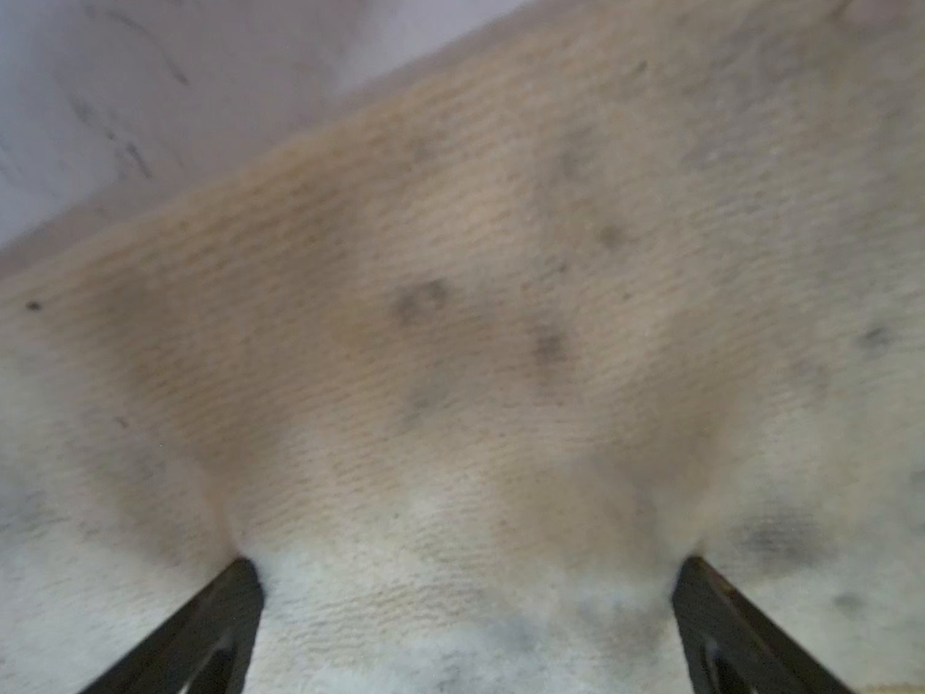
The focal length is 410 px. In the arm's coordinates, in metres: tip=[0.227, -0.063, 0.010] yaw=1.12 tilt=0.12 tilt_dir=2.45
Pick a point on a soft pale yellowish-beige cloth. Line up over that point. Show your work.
Soft pale yellowish-beige cloth: pixel (624, 308)
Where the gripper would land: (462, 589)
Offset right in the image: about 0.030 m
Offset up in the image: about 0.062 m
Image right, in the arm's axes = (cos(yaw), sin(yaw)) = (cos(1.12), sin(1.12)) = (0.436, 0.900)
Image up, in the arm's axes = (-sin(yaw), cos(yaw)) = (-0.900, 0.436)
Move = offset right * image right + offset up * image up = 0.030 * (0.436, 0.900) + 0.062 * (-0.900, 0.436) = (-0.043, 0.054) m
New position = tip + move = (0.227, -0.063) + (-0.043, 0.054) = (0.184, -0.009) m
Length of the move = sqrt((-0.043)^2 + 0.054^2) = 0.069 m
Lined up before moving (within 0.02 m)? 0.069 >= 0.02, so no
